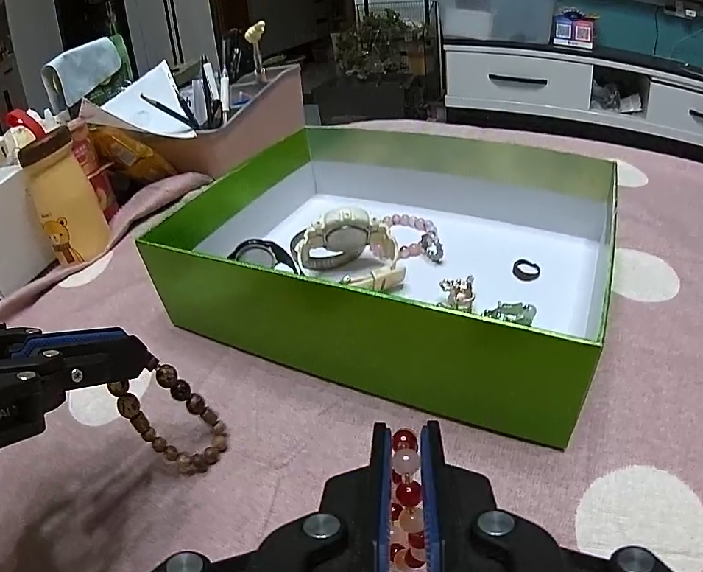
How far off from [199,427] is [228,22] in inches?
109.34

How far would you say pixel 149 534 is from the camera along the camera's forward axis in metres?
0.19

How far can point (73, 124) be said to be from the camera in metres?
0.45

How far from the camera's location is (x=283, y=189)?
1.312ft

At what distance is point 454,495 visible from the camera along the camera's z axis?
77mm

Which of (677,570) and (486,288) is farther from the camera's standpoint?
(486,288)

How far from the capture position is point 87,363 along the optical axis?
0.16 meters

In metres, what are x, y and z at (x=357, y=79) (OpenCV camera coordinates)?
(0.005, -0.916, 1.868)

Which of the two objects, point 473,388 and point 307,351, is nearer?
point 473,388

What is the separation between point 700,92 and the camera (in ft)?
4.09

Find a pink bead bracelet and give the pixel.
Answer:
(417,233)

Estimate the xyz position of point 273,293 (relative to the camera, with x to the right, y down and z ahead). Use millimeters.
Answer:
(-39, 3, 227)

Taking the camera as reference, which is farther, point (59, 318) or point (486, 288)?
point (59, 318)

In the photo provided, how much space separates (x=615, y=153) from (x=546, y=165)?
0.22 metres

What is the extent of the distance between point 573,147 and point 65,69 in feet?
2.30

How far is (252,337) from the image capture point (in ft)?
0.87

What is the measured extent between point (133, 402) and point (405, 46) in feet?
6.61

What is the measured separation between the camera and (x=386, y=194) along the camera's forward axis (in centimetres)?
40.5
